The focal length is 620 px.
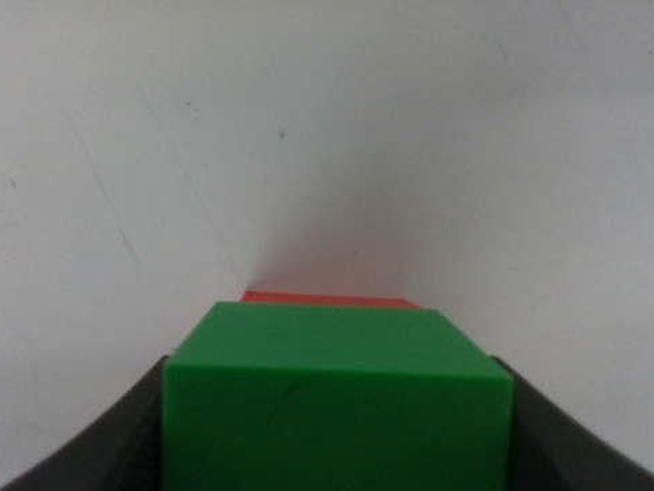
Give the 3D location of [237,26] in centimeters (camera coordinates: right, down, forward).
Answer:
(-2.7, -6.5, 18.3)

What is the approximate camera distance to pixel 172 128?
0.182 metres

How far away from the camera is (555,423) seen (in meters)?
0.093

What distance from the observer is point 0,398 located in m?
0.181

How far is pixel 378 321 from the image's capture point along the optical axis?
0.438ft

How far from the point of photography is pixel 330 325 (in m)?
0.127

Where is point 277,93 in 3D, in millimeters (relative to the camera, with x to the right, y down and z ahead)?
(-15, -46, 185)

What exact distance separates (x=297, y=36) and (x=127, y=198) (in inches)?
2.78

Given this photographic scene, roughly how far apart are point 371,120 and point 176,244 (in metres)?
0.070

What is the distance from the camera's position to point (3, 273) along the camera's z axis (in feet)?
0.589

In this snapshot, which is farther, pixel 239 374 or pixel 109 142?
pixel 109 142

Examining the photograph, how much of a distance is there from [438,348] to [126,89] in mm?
123

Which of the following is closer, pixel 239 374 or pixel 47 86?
pixel 239 374

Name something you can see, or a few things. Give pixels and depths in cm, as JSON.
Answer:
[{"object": "cube", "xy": [338, 400], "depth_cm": 9.4}]

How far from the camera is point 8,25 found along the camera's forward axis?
0.581ft

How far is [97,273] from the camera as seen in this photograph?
0.182 meters

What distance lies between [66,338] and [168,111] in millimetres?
75
